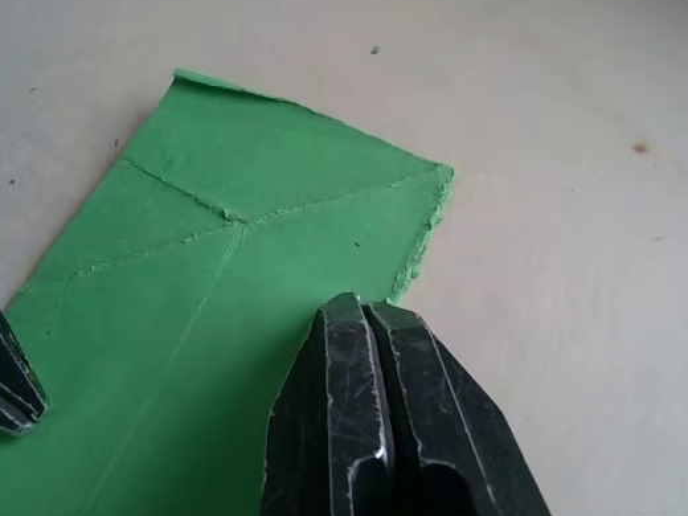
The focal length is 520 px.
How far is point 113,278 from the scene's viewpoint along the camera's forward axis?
11.1 cm

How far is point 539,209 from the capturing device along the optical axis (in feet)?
0.406

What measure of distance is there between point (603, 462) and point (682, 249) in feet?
0.182

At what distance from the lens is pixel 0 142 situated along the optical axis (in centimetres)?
13.9

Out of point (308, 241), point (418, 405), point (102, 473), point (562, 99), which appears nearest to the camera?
point (418, 405)

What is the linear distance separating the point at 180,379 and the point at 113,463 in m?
0.019

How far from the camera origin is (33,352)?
10.4 centimetres

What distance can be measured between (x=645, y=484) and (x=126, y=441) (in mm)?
95

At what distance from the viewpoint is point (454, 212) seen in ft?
0.403

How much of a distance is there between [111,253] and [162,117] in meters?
0.042

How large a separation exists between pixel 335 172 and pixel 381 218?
0.057 feet

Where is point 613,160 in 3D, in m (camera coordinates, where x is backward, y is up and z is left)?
(-0.133, 0.025, -0.069)

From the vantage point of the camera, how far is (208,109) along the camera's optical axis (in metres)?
0.136

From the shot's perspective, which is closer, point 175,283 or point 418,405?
point 418,405

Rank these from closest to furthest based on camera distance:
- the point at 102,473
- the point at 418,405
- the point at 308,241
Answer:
the point at 418,405, the point at 102,473, the point at 308,241

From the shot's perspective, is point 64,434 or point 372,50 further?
point 372,50

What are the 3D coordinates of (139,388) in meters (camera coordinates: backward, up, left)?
(-0.100, -0.026, 0.040)

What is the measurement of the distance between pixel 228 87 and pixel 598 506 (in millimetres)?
127

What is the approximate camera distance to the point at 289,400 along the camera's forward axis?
72mm

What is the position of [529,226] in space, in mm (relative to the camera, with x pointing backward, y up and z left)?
(-121, 7, -43)

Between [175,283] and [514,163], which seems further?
[514,163]

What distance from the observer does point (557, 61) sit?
15.1 cm

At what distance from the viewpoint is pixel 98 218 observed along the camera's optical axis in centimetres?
11.9
